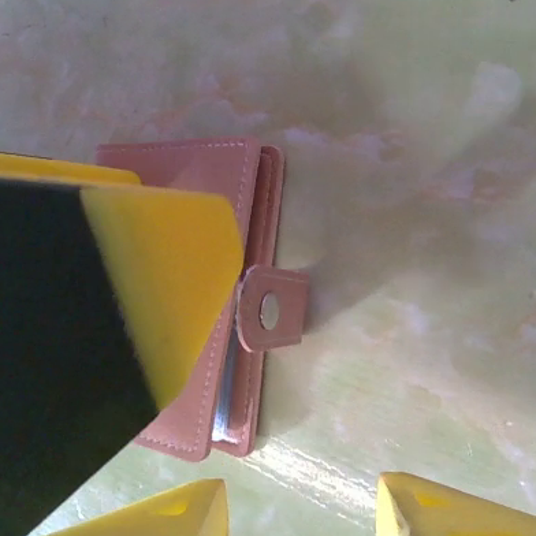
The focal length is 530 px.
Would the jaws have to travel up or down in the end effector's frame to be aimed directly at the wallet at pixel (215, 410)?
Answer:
In the gripper's frame, the vertical direction toward the wallet at pixel (215, 410) is down.
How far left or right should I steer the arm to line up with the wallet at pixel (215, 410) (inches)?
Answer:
Measured sideways from the fingers, the position of the wallet at pixel (215, 410) is 1.0 in to the left.
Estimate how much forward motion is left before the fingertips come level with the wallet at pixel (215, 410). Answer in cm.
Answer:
Only counting the approach direction, the wallet at pixel (215, 410) is forward of the fingertip plane by 7.0 cm.
